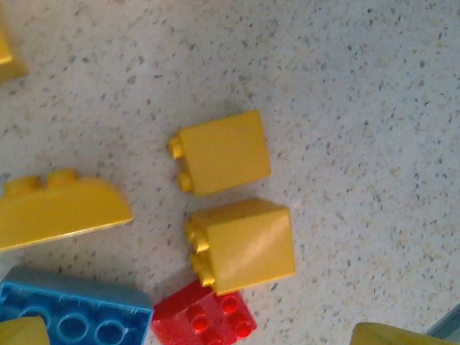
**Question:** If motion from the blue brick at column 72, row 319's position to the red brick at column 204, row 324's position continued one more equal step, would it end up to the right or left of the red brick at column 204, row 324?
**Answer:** right

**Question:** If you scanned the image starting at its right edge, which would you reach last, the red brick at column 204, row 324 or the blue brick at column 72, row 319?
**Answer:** the blue brick

